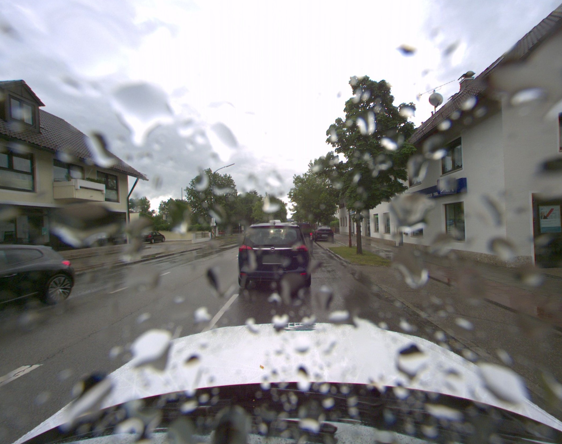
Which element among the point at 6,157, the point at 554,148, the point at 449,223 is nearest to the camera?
the point at 554,148

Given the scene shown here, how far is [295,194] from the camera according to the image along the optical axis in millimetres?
37316

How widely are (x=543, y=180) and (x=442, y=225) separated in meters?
4.13

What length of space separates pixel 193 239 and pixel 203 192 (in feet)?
44.8

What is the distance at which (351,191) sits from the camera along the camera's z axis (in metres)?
11.3

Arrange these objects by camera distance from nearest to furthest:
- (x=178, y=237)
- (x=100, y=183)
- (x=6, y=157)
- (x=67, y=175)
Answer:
(x=6, y=157)
(x=67, y=175)
(x=100, y=183)
(x=178, y=237)

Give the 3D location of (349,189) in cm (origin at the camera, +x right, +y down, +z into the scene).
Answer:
(307, -143, 1133)

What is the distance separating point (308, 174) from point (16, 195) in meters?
32.3

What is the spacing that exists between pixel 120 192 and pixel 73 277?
17.8m

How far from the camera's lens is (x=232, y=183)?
4272 centimetres

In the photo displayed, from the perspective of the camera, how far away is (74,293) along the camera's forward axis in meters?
6.32

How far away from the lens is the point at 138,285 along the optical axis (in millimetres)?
7434

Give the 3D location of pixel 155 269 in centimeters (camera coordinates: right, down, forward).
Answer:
(-494, 188, 1046)

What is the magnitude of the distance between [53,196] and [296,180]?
30.8m

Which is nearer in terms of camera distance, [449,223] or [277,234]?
[277,234]

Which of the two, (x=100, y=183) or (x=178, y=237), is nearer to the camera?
(x=100, y=183)

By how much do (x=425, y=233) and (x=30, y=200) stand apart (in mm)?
21353

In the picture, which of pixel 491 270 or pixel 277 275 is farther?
pixel 491 270

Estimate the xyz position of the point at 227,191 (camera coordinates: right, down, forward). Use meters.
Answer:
(-9.15, -5.29, 45.57)

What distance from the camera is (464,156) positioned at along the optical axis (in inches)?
382

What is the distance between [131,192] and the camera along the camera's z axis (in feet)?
73.8

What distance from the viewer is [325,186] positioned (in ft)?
126

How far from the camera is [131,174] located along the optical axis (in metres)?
21.8
